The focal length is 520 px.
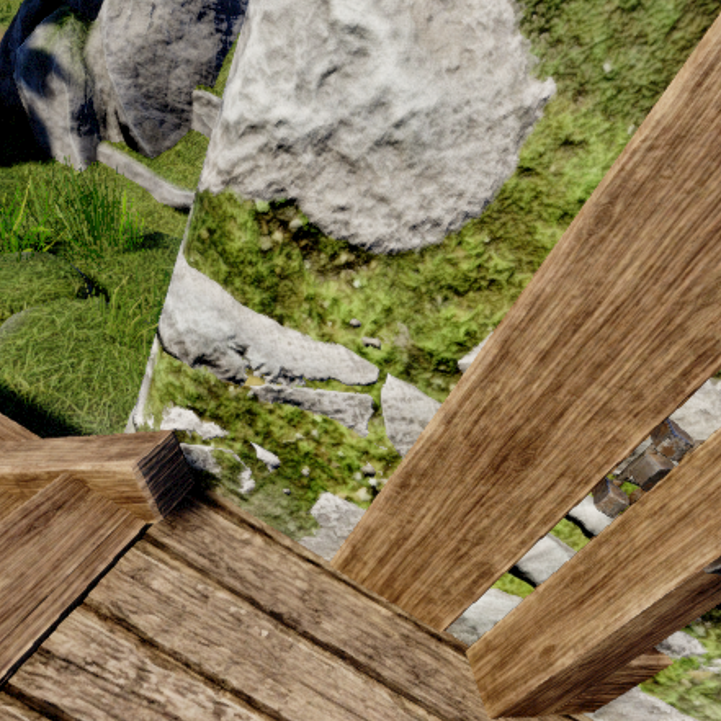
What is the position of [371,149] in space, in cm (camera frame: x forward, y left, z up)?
(112, -2, 43)

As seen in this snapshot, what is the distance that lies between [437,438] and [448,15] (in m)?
0.88

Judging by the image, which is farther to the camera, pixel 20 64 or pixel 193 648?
pixel 20 64

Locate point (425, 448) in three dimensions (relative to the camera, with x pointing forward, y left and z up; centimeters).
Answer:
(135, -17, -23)

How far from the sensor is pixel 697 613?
3.96 ft

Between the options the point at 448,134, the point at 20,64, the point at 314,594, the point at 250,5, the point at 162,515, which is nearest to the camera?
the point at 448,134

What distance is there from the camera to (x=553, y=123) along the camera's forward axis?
1.01 metres

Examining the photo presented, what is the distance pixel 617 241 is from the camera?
1.05 metres

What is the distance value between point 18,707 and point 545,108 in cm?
155

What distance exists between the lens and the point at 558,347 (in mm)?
1153

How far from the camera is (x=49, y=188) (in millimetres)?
6086

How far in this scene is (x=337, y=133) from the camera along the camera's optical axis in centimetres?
112

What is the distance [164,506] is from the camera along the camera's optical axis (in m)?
1.42

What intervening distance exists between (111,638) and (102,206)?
418 centimetres

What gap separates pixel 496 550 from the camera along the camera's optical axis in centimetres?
141

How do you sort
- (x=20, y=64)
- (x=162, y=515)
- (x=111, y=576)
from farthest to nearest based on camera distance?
1. (x=20, y=64)
2. (x=162, y=515)
3. (x=111, y=576)

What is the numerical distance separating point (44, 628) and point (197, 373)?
0.70m

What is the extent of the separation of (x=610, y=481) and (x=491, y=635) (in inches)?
23.8

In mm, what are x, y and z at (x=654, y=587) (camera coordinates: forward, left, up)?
(1113, -637, -497)

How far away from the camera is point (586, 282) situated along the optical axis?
1.09m

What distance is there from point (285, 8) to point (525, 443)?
41.7 inches

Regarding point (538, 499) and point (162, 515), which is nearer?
point (538, 499)

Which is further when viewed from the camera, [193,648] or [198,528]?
[198,528]
